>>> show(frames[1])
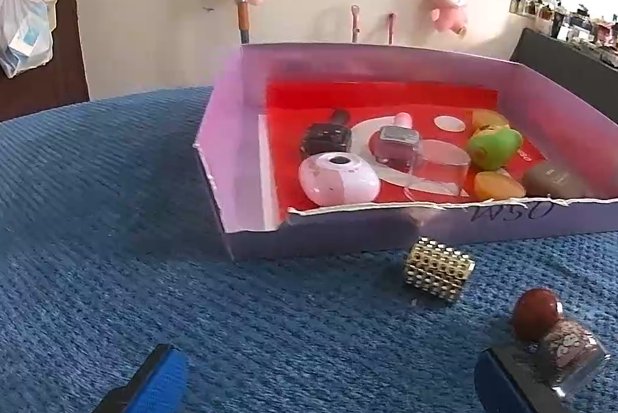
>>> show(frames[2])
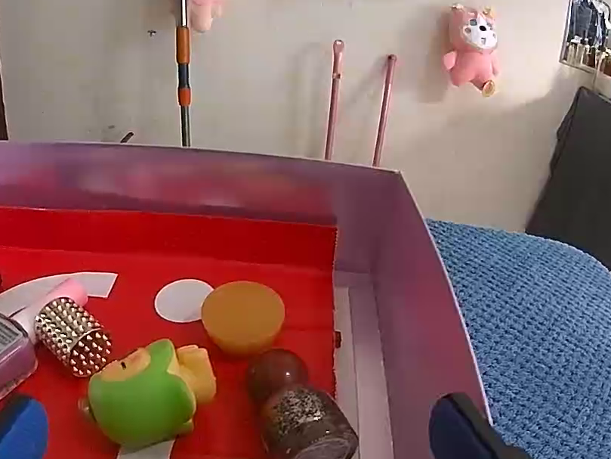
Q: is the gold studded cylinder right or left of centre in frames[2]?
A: left
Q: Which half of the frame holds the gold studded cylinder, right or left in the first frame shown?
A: right
